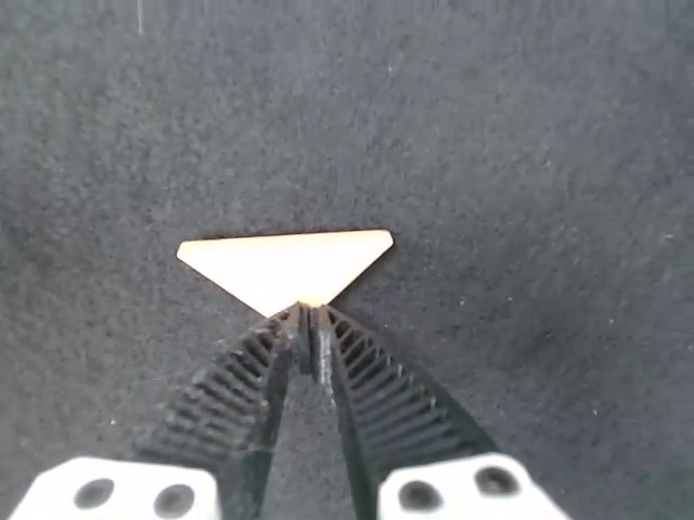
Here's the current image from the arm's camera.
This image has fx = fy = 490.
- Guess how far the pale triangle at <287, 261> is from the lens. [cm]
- 11.4 cm
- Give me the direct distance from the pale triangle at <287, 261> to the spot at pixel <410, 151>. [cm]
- 3.7 cm
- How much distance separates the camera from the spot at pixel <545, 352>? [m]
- 0.126 m
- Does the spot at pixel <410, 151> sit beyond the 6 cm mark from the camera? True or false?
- true
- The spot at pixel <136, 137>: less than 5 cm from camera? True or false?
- false
